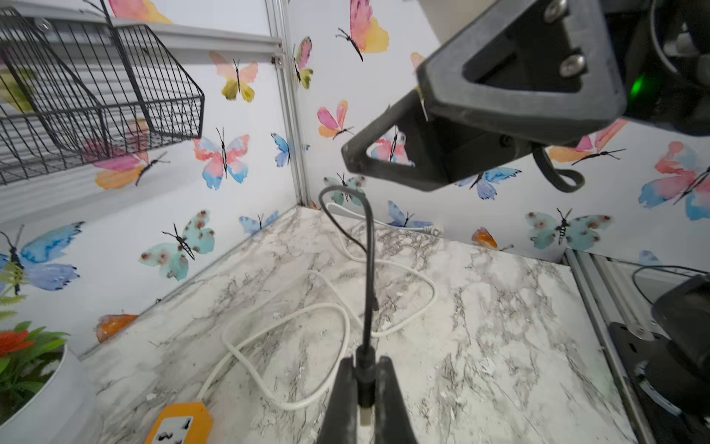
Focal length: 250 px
* **the point at (x=265, y=73) vs the point at (x=107, y=260) closest:** The point at (x=107, y=260).
* **far object the point at (x=385, y=208) vs the point at (x=232, y=122):** The point at (x=385, y=208).
* **the point at (x=217, y=158) → the point at (x=496, y=410) length:** 64 cm.
* **range the point at (x=107, y=260) to the point at (x=385, y=208):** 59 cm.
* **the point at (x=217, y=158) camera distance:** 55 cm.
